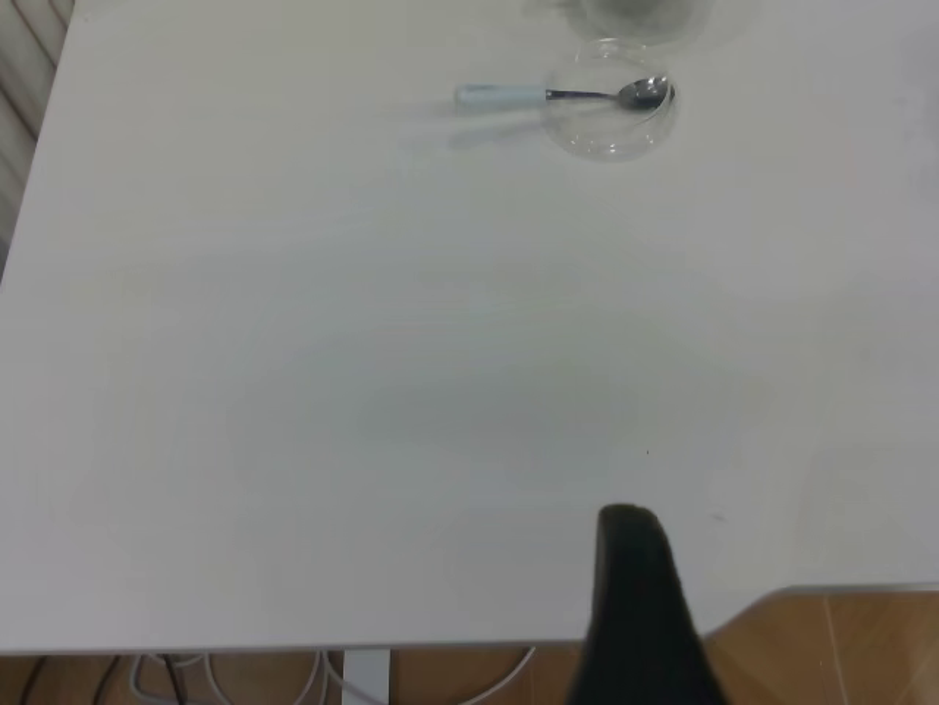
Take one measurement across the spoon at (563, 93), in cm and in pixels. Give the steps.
True span ≈ 13.8 cm
Endpoints: (455, 93), (669, 93)
Span in the image = 669 - 455 = 214 px
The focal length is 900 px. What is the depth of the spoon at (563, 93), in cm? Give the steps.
Depth = focal length · true span / span in the image = 900 · 13.8 / 214 = 58.0 cm
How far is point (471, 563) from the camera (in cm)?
45.8
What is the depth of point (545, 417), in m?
0.491
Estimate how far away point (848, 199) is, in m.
0.542
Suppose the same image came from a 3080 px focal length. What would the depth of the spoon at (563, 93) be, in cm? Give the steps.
Depth = focal length · true span / span in the image = 3080 · 13.8 / 214 = 198.6 cm
